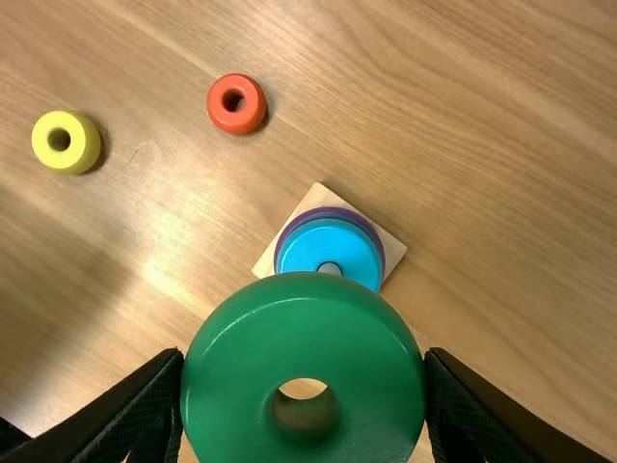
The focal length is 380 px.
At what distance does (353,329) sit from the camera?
0.261 ft

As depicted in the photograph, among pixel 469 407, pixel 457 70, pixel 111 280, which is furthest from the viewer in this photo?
pixel 111 280

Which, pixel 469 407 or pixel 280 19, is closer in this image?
pixel 469 407

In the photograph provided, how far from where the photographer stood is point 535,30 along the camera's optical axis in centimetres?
27.5

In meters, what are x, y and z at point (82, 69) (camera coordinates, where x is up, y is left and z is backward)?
(0.130, 0.175, -0.295)

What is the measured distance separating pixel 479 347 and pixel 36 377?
0.369 metres

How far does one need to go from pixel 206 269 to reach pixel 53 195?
5.53 inches

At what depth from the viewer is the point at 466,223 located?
289 millimetres

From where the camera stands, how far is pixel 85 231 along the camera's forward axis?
30.4cm

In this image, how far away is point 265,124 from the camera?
0.291 metres

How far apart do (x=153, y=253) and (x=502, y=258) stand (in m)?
0.277

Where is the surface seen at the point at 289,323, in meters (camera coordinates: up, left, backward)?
(-0.019, 0.003, -0.079)

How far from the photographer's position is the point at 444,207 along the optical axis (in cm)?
28.9

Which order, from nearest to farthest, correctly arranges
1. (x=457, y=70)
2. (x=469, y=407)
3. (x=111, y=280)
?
(x=469, y=407), (x=457, y=70), (x=111, y=280)

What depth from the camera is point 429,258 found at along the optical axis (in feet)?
0.959

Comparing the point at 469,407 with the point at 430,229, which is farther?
the point at 430,229

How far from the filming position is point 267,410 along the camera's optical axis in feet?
0.277

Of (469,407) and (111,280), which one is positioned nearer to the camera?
(469,407)

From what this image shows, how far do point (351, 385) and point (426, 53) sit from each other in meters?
0.275

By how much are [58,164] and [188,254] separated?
11.8 cm

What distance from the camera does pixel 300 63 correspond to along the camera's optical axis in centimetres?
28.6

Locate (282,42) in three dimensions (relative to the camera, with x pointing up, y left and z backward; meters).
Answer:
(0.146, 0.015, -0.286)

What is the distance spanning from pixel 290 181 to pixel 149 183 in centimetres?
11.3
